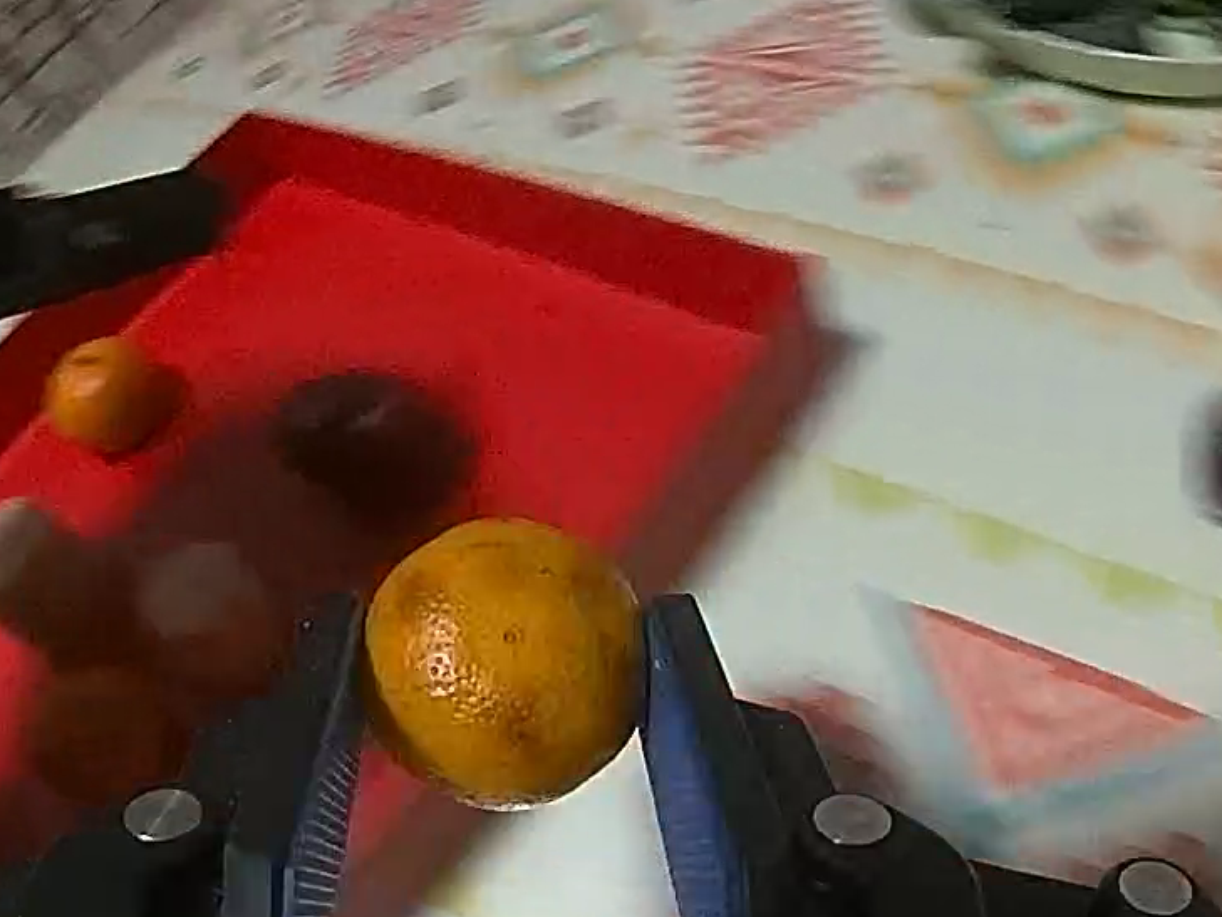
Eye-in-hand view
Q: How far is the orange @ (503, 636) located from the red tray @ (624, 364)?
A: 16.4 centimetres.
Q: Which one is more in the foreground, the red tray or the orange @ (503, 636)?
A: The orange.
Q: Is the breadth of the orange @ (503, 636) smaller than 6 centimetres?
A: Yes.
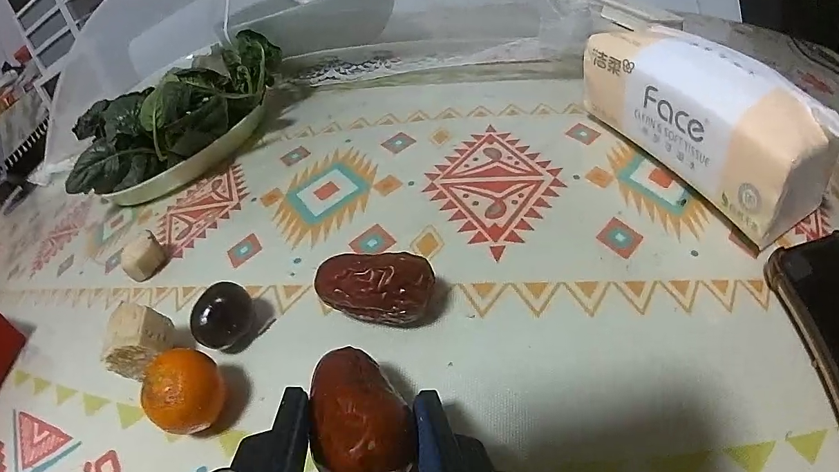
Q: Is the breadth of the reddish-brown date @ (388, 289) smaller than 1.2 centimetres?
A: No.
